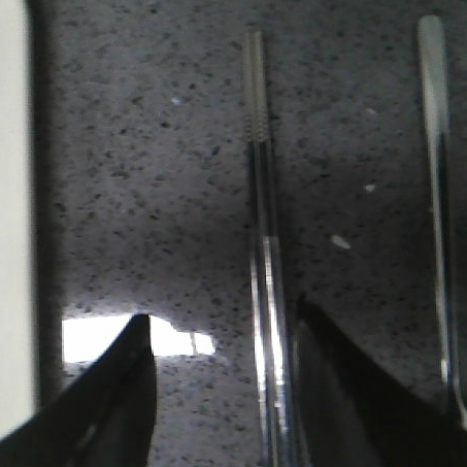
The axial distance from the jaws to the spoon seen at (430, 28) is 10cm.
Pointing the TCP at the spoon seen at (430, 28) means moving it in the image up.
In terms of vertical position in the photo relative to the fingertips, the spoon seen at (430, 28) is further up.
